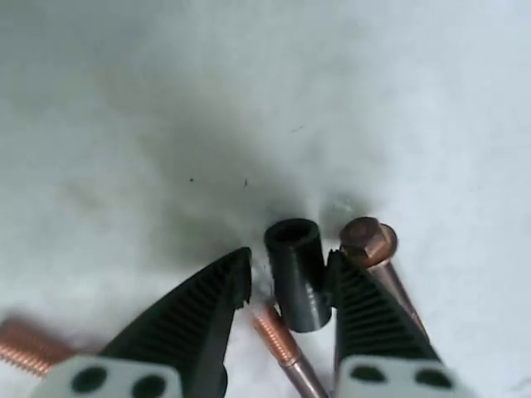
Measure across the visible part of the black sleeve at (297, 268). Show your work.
Actual size ≈ 3.6 cm
Edge pixels: (289, 219), (309, 332)
Size in pixels = √((309 − 289)² + (332 − 219)²) = 115 px
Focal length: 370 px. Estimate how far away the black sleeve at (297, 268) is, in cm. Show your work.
Distance from the camera = focal length × actual size / size in pixels = 370 × 3.6 / 115 = 11.6 cm
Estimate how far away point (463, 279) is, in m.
0.16
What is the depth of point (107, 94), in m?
0.09
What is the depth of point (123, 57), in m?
0.09
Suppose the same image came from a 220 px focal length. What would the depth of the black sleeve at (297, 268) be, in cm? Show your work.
Distance from the camera = focal length × actual size / size in pixels = 220 × 3.6 / 115 = 6.9 cm
